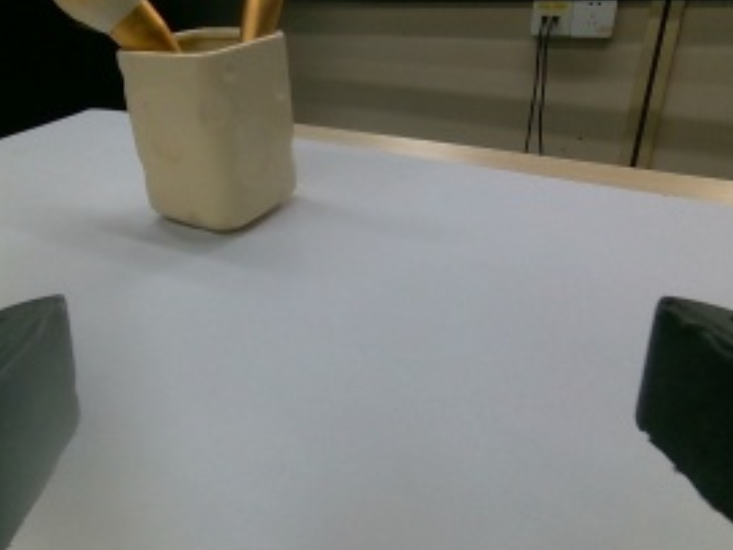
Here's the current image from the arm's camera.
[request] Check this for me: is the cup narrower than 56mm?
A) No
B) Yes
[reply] A
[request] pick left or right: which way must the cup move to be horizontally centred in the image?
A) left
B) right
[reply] B
